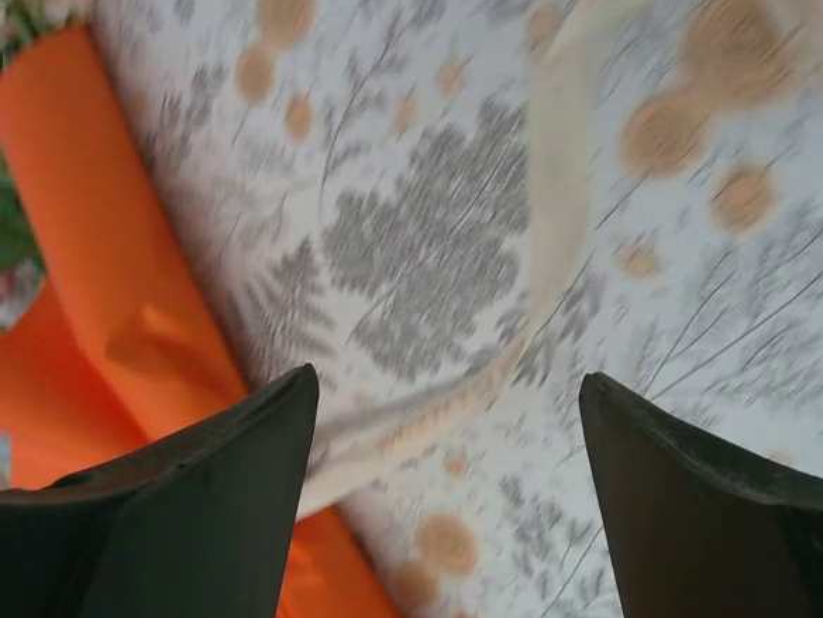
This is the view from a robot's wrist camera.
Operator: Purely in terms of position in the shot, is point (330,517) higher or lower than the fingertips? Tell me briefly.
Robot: Point (330,517) is lower in the shot.
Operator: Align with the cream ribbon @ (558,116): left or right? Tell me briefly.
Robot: Hmm, right.
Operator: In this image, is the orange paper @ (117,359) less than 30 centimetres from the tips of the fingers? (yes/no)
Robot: yes
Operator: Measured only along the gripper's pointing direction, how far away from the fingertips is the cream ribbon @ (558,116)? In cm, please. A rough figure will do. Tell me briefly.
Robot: About 13 centimetres along the axis.
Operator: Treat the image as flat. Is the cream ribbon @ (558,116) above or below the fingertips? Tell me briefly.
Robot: In the image, the cream ribbon @ (558,116) is above the fingertips.
